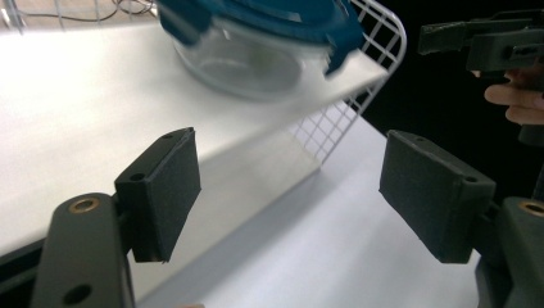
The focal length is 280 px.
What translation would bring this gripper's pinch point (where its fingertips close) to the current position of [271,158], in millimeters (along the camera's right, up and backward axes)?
(-6, -11, -333)

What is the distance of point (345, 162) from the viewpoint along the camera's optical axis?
0.516 meters

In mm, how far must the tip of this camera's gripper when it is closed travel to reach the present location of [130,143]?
99

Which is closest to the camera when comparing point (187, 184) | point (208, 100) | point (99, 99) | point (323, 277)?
point (187, 184)

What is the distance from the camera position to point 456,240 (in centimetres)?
7.9

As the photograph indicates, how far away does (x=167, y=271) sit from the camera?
293mm

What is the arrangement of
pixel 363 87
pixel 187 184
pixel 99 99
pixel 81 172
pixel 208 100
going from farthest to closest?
pixel 363 87, pixel 208 100, pixel 99 99, pixel 81 172, pixel 187 184

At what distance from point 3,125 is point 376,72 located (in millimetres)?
323

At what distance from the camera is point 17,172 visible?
5.08 inches

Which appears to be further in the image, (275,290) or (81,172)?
(275,290)

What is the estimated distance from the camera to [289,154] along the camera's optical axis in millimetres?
459

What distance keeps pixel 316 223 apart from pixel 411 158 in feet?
1.088

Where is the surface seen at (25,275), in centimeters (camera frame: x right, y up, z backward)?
(-5.2, -2.6, -5.9)

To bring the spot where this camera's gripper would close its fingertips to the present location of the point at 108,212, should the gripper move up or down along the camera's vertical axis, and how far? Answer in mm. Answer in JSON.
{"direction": "down", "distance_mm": 19}

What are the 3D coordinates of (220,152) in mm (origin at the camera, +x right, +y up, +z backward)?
(-33, 1, -176)

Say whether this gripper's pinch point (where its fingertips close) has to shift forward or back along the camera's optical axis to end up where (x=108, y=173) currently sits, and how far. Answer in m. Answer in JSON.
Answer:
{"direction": "forward", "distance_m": 0.034}

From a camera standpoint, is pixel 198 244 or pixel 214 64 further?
pixel 198 244

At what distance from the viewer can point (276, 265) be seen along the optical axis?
1.150ft

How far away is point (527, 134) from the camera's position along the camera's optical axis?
0.290m

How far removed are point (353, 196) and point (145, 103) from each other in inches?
14.78

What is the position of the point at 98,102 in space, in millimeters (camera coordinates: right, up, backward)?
(-107, 32, -170)

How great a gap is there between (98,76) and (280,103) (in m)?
0.130

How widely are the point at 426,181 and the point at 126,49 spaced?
220 mm

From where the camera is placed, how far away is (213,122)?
7.44 inches

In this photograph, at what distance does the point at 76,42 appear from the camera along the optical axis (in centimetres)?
19.9

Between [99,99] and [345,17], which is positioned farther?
[345,17]
